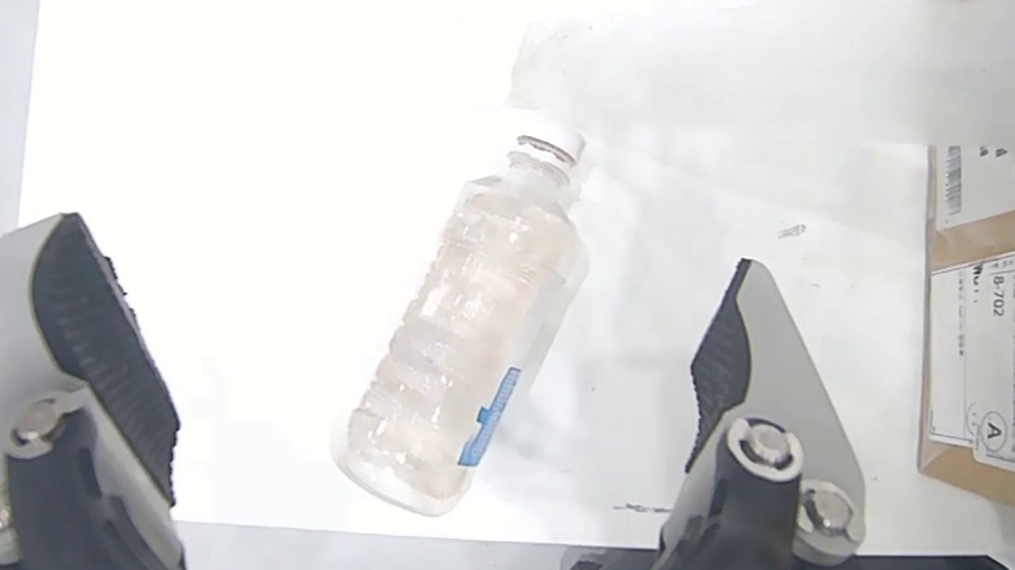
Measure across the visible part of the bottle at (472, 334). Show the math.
Physical size ≈ 17.8 cm
Edge pixels: (389, 501), (573, 132)
Size in the image = √((573 - 389)² + (501 - 132)²) = 412 px
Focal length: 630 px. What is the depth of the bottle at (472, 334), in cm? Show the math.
Depth = focal length · physical size / size in the image = 630 · 17.8 / 412 = 27.2 cm
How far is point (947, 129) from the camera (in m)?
0.274
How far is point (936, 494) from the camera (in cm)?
27.0
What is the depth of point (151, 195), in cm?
36.4
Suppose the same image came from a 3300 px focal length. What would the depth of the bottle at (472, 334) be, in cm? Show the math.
Depth = focal length · physical size / size in the image = 3300 · 17.8 / 412 = 142.6 cm
